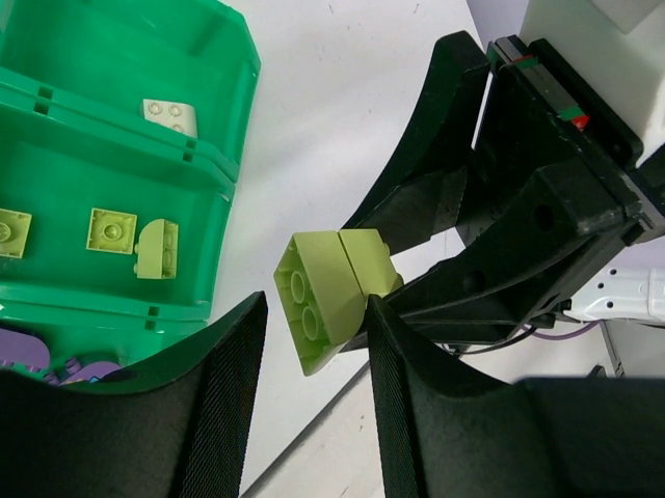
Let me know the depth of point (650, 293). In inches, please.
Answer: 16.0 in
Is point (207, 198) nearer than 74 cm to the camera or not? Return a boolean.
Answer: true
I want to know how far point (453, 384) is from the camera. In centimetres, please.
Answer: 7.1 cm
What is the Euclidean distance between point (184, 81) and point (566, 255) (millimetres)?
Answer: 357 mm
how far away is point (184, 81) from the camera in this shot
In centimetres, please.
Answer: 36.6 cm
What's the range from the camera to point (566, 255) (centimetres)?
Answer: 11.4 cm
